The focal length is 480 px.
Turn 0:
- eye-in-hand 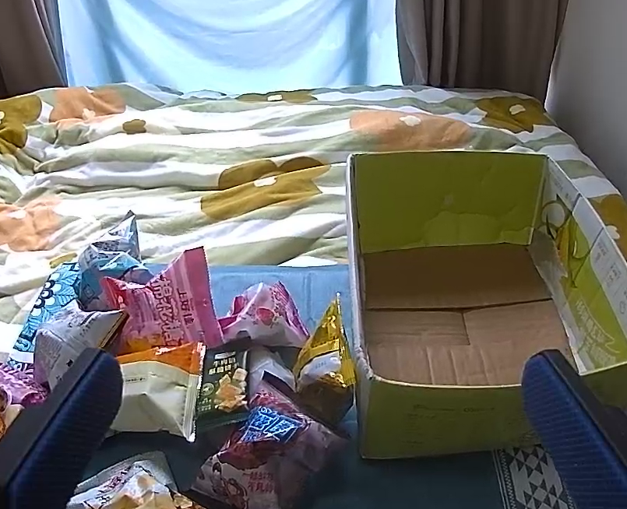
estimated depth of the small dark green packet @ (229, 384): 0.39 meters.
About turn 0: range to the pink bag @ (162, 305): 0.44 meters.
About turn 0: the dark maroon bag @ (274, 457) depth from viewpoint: 0.32 meters.
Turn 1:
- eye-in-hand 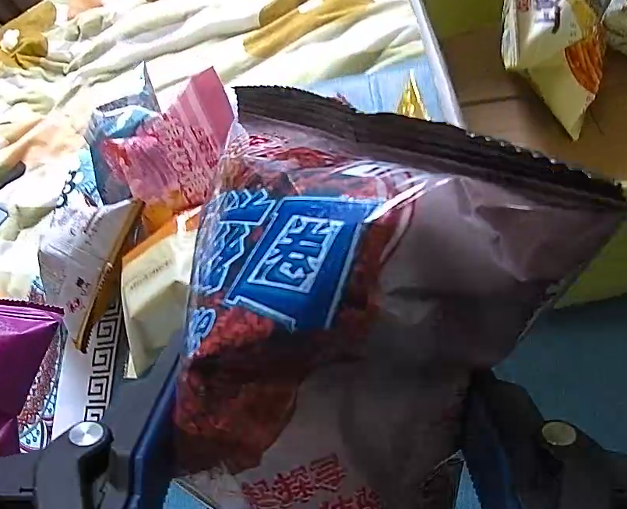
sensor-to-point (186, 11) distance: 0.90 meters.
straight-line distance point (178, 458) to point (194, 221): 0.23 meters.
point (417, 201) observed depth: 0.07 meters.
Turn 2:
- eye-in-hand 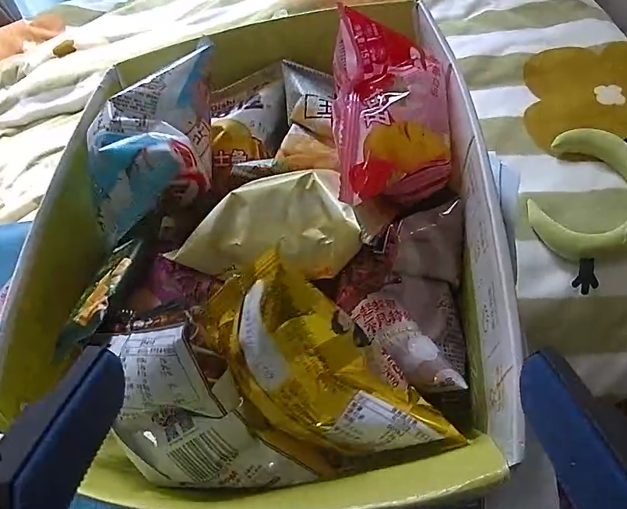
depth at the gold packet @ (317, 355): 0.18 meters.
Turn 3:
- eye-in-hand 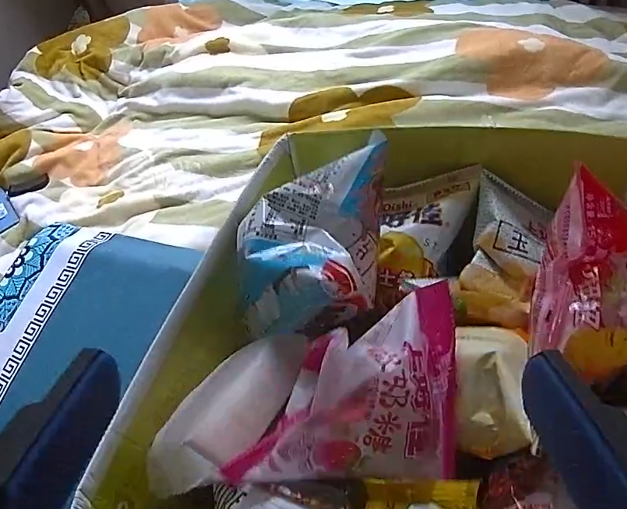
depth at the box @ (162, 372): 0.23 meters.
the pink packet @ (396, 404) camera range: 0.17 meters.
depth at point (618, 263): 0.18 meters.
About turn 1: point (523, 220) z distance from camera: 0.07 meters.
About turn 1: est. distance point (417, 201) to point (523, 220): 0.02 meters.
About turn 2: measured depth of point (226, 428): 0.18 meters.
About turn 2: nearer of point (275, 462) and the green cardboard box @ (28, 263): Point (275, 462).
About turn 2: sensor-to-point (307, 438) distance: 0.18 meters.
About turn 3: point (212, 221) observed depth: 0.72 meters.
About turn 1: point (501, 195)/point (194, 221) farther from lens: Point (194, 221).
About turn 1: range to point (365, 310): 0.08 meters.
